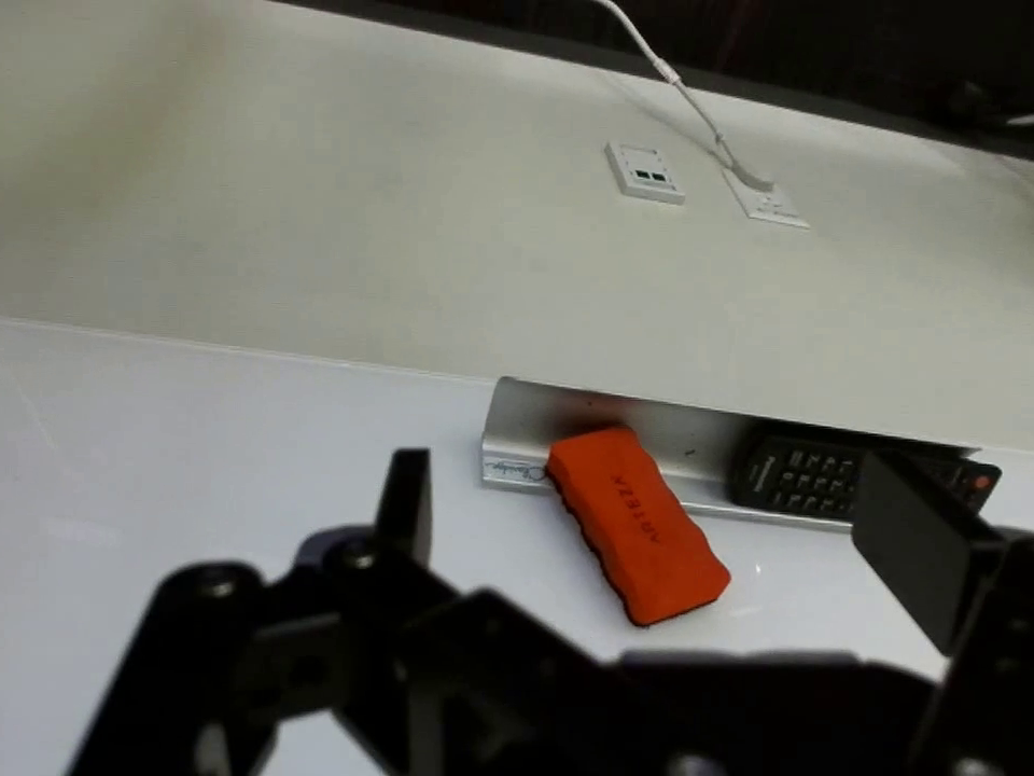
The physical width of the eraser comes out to 5.5 cm.
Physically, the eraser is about 11.0 cm in length.
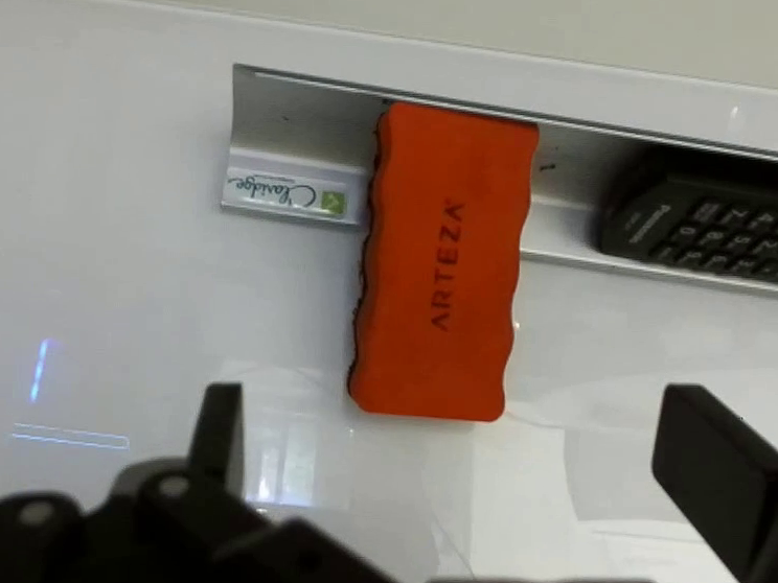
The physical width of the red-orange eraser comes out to 5.6 cm.
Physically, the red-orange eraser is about 11.0 cm in length.
